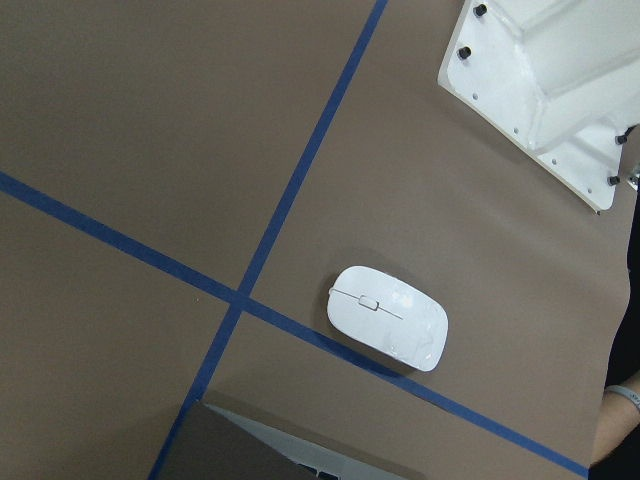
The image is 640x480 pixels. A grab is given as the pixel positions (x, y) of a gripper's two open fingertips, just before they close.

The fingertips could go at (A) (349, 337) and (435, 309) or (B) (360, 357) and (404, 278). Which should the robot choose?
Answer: B

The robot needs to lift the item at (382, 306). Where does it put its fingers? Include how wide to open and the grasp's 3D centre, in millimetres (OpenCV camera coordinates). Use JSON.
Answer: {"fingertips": [[369, 365], [402, 274]], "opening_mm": 79, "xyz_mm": [53, 60, 367]}

